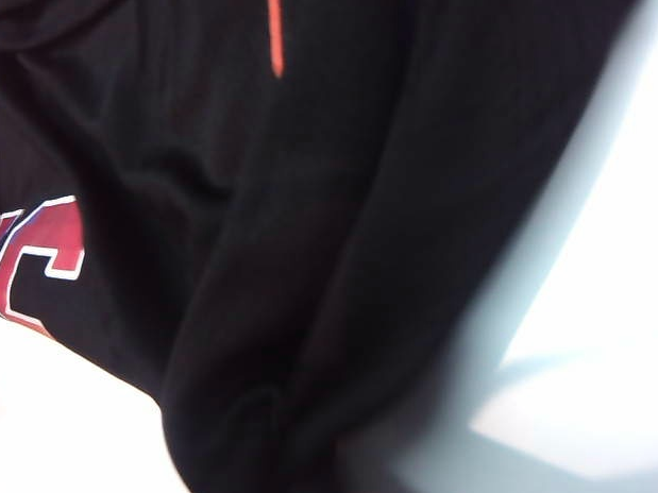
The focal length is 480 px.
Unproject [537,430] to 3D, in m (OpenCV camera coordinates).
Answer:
(0.040, 0.035, 0.092)

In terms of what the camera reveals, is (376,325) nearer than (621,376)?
No

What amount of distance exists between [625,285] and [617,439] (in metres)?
0.027

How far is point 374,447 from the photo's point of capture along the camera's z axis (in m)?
0.118

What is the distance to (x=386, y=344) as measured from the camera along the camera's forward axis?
0.375 ft

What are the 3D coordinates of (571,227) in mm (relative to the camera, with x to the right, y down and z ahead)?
(43, -3, 86)

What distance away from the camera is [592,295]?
0.275 ft

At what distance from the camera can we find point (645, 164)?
0.254ft

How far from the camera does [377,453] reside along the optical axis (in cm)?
11.8

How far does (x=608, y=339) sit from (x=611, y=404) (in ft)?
0.037

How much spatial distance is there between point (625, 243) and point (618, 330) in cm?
1.5

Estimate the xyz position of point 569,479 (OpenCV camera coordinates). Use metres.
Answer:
(0.044, 0.043, 0.089)

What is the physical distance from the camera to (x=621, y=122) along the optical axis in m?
0.080

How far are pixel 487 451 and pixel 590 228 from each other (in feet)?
0.163

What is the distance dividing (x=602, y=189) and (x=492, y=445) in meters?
0.055

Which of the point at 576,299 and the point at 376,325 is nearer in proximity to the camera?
the point at 576,299

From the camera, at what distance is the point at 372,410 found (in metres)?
0.118

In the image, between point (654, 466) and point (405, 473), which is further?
point (405, 473)

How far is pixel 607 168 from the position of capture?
81mm

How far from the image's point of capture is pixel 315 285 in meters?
0.124
